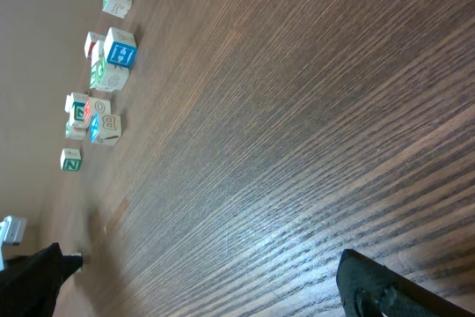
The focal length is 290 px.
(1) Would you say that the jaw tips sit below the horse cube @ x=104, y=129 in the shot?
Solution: Yes.
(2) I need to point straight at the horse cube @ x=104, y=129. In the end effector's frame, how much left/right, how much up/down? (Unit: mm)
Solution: The gripper should go 118mm to the left and 41mm down.
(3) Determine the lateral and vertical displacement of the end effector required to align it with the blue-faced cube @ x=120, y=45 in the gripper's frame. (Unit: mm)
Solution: Shift 96mm to the left and 53mm up.
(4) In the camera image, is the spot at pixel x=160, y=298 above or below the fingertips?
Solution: In the camera image, the spot at pixel x=160, y=298 is below the fingertips.
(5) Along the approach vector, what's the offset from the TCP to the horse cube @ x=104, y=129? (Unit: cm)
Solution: 25.7cm in the pointing direction.
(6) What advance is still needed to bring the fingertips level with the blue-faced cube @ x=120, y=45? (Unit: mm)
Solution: Looks like 284mm.
